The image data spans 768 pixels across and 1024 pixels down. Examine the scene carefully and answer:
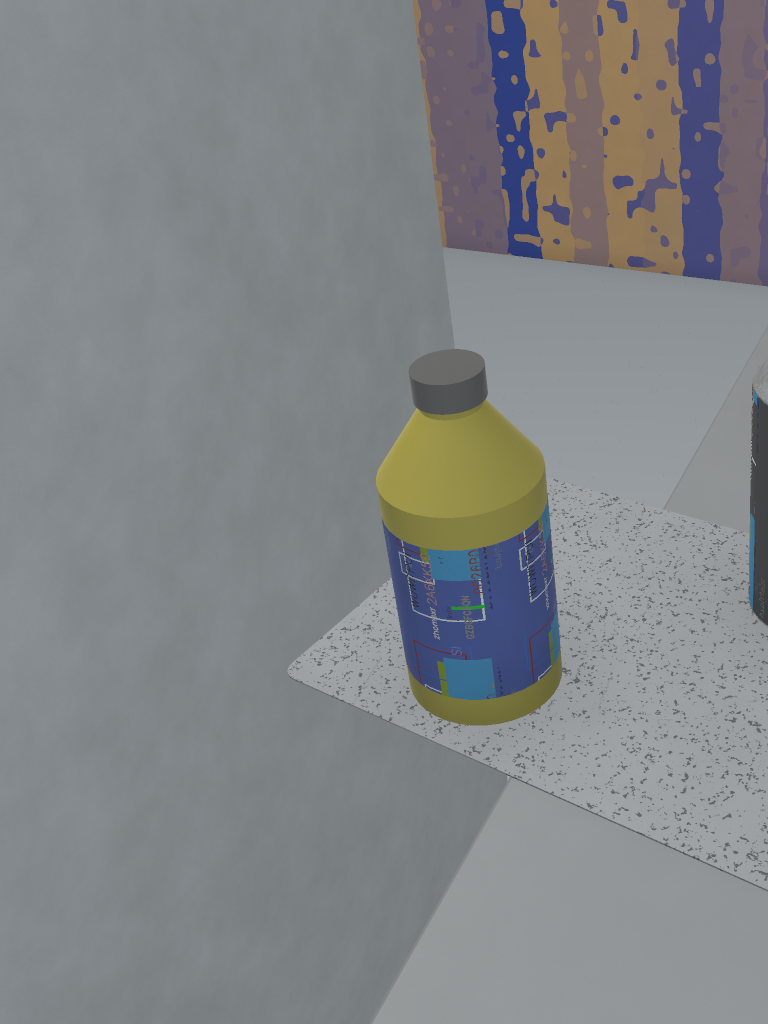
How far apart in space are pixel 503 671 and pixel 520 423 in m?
2.076

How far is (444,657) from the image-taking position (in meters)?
0.542

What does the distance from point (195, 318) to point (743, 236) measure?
237.1 cm

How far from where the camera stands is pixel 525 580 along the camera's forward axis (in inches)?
20.65

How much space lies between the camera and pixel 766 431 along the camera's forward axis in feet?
1.735

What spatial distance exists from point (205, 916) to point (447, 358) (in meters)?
0.563

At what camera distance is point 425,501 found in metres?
0.503

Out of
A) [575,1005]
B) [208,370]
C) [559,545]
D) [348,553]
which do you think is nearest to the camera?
[575,1005]

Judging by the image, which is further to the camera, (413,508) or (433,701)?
(433,701)

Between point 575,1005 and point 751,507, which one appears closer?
point 575,1005

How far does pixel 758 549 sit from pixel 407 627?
0.521ft

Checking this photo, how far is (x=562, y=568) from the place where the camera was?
64.5cm

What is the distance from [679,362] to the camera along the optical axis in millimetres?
2711

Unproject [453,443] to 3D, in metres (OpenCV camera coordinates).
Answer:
(0.027, -0.027, 0.500)

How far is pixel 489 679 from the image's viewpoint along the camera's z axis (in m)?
0.544

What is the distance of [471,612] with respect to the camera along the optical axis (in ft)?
1.720

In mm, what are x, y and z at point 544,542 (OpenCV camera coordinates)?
(66, 13, 529)
